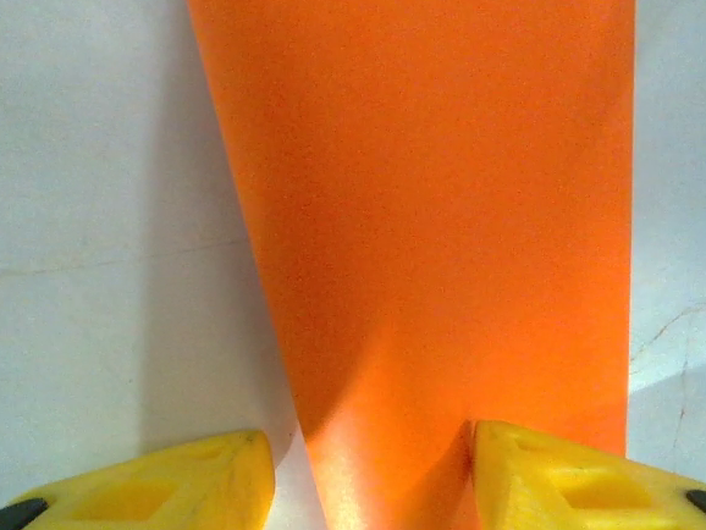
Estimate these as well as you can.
Q: The paper at 453,219 and point 588,462: which one is nearer to the camera?
A: point 588,462
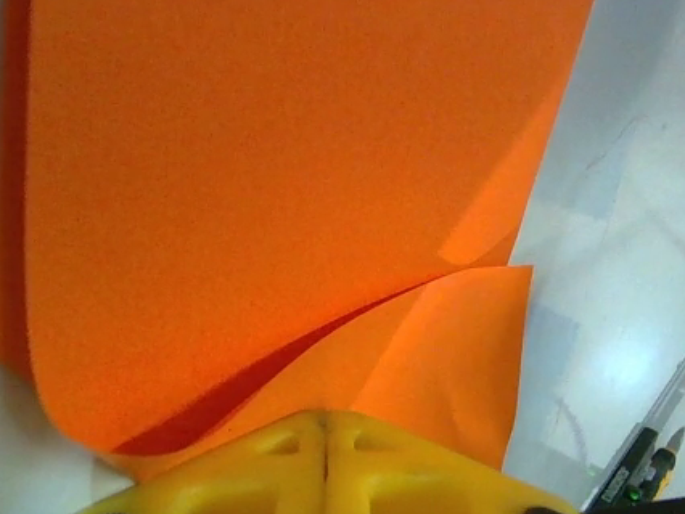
Q: The orange paper sheet at 283,66 and point 367,280: which one is nearer to the camera?
A: the orange paper sheet at 283,66
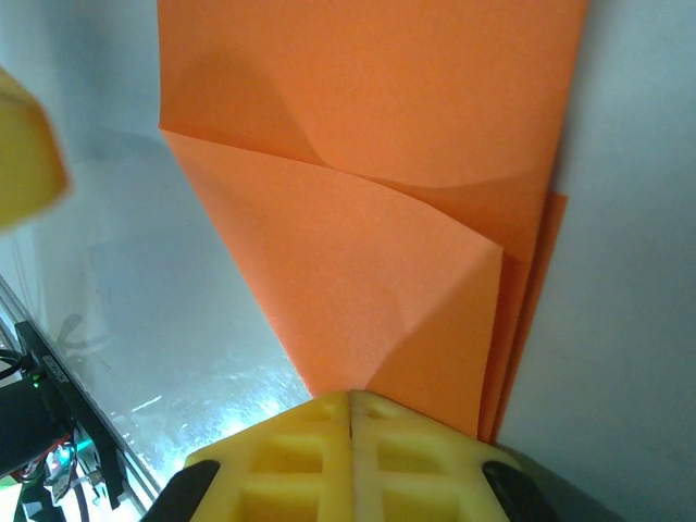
Q: Point 436,294 and point 112,215: which one is nearer to the camera?
A: point 436,294
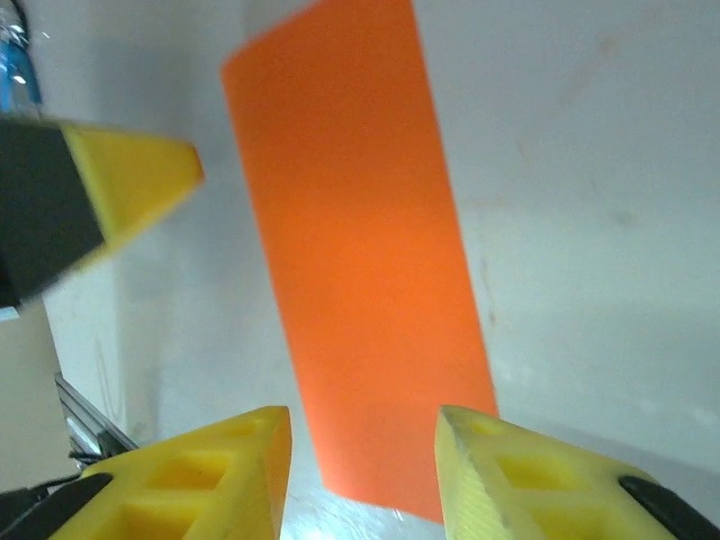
Q: Point 53,403 and the orange paper at 360,281: which one is nearer to the camera?
A: the orange paper at 360,281
